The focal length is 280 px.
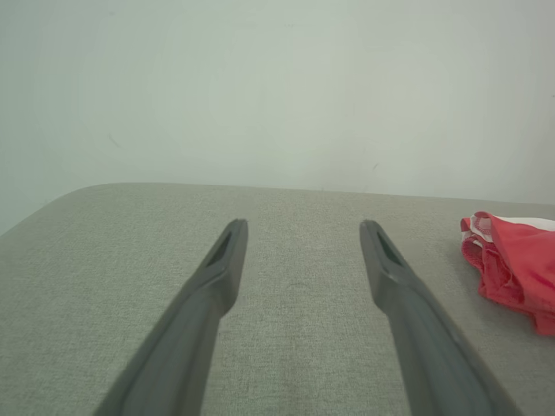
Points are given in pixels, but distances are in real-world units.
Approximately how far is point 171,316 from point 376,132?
0.61 meters

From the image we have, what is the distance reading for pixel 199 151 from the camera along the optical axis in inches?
24.16

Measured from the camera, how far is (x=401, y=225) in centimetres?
36.9

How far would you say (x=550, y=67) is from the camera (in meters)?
0.54

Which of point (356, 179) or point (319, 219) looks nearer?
point (319, 219)

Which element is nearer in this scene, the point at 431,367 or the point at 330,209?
the point at 431,367

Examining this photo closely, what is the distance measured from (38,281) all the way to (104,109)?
42.3 centimetres

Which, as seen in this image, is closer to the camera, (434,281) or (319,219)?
(434,281)

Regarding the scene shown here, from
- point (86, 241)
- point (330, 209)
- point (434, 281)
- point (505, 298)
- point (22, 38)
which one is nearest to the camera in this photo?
point (505, 298)

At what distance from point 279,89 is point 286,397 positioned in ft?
1.70

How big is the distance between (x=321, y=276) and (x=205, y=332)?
0.22 metres

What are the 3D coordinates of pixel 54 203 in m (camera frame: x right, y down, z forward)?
(-0.334, -0.007, 0.430)

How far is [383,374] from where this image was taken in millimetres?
200

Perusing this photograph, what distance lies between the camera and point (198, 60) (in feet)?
1.75

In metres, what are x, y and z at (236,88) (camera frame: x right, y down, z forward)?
(-0.082, -0.238, 0.557)

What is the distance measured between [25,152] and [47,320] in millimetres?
560

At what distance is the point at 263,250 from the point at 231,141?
1.181 ft

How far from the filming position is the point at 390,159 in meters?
0.63

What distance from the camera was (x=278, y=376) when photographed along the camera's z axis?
0.20 meters

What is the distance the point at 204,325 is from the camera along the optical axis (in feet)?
0.24

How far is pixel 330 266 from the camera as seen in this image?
0.29 m

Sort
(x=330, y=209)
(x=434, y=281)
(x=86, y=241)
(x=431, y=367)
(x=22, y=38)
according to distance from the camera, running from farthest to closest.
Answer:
(x=22, y=38) > (x=330, y=209) > (x=86, y=241) > (x=434, y=281) > (x=431, y=367)

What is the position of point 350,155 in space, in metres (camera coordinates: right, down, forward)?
(0.162, -0.118, 0.621)
